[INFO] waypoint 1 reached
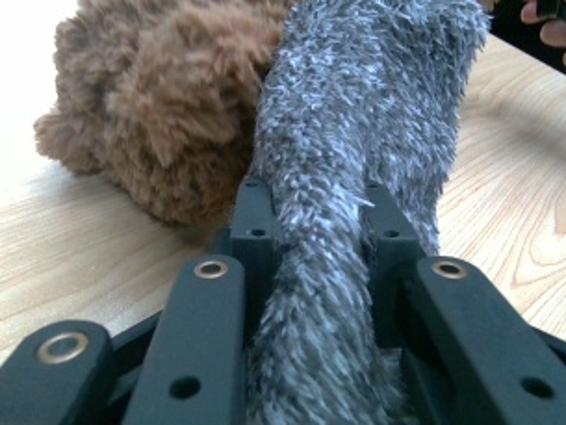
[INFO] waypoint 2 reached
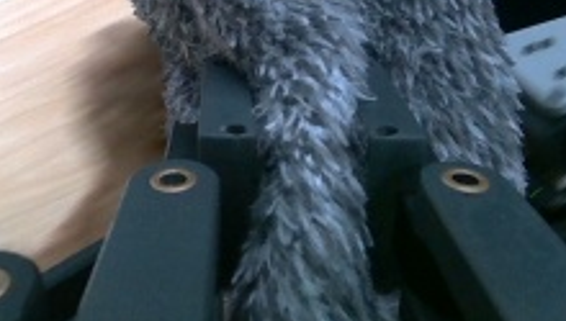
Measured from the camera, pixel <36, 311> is 0.06 m away.
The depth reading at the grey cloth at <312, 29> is 0.10 m.
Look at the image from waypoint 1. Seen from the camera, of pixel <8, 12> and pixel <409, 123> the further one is pixel <8, 12>.
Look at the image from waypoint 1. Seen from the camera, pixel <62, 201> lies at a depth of 0.20 m.
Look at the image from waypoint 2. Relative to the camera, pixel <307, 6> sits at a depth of 0.10 m.
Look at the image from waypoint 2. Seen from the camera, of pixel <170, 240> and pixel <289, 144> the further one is pixel <289, 144>.
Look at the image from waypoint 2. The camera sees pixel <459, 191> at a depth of 0.08 m.
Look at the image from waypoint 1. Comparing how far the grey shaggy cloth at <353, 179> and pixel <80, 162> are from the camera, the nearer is the grey shaggy cloth at <353, 179>.
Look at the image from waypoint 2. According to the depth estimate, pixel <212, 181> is 0.08 m from the camera.
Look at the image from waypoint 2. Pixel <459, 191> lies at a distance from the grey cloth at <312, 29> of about 0.04 m.
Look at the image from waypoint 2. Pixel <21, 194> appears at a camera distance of 0.30 m.
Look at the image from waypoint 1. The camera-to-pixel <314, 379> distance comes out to 0.07 m.
